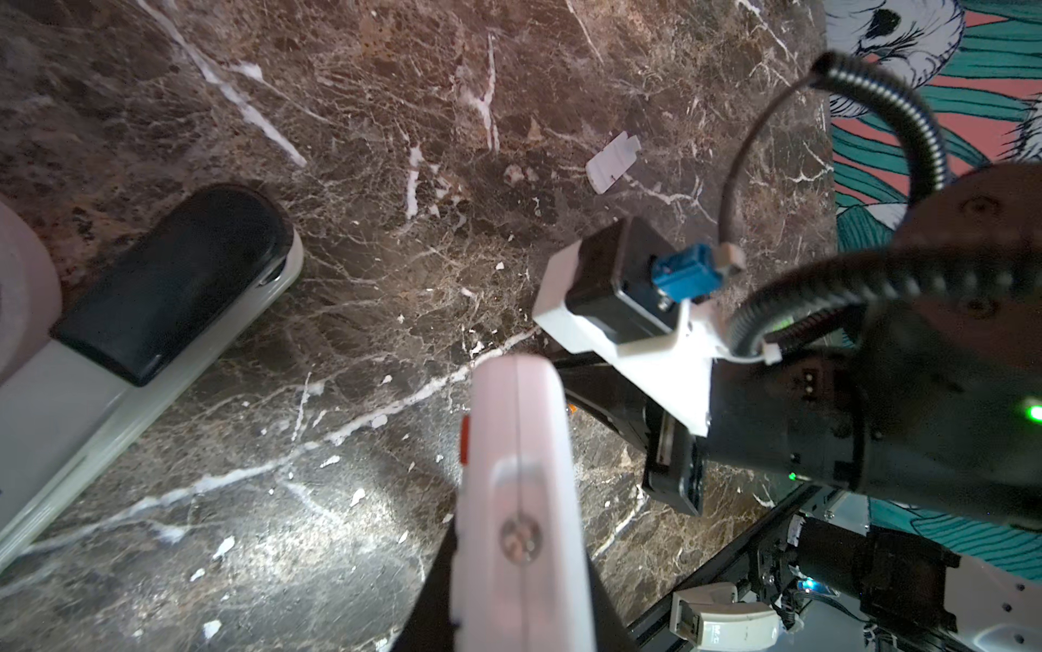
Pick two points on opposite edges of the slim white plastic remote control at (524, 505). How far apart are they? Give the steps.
Actual size: about 2.2 cm
Edge pixels: (455, 512), (577, 501)
Size in the image = sqrt((577 - 455)^2 + (512 - 501)^2) = 122 px
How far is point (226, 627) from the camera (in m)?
0.158
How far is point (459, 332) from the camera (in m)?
0.220
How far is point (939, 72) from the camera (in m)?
0.523
